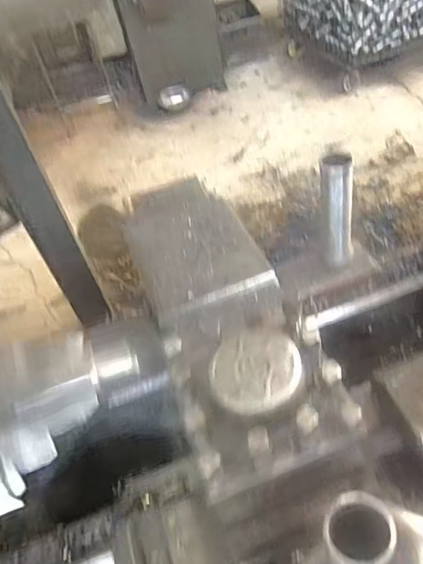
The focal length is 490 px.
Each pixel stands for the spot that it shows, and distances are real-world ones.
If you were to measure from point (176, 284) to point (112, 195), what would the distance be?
1859mm

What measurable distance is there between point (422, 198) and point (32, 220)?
5.332ft

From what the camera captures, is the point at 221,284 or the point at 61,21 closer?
the point at 221,284

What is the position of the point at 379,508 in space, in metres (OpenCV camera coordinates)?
(0.125, 0.168, 0.351)

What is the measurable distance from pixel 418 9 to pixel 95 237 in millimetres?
1965

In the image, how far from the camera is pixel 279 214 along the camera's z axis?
2.157m

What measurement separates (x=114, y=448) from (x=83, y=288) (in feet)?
1.211

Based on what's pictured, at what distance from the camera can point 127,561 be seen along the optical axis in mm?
556

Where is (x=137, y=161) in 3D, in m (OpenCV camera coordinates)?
(-0.364, -0.609, 2.567)

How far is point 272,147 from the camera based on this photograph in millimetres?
2476

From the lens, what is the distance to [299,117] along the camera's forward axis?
2.603 meters

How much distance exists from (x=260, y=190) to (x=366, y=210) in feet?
1.670

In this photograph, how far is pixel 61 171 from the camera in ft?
8.425

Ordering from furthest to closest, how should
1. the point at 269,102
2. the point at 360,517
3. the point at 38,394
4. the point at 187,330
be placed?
1. the point at 269,102
2. the point at 187,330
3. the point at 38,394
4. the point at 360,517

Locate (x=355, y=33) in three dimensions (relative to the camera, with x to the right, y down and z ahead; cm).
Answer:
(74.2, -127.6, 246.9)

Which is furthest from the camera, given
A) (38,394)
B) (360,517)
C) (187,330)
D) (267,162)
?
(267,162)

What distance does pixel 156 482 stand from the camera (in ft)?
2.130

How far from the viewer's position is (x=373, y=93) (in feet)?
8.497

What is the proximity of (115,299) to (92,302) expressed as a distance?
2.842ft

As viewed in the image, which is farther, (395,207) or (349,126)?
(349,126)

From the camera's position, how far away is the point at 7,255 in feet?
7.606

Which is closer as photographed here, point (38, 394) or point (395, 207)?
point (38, 394)

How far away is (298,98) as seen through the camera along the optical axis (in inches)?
107.25
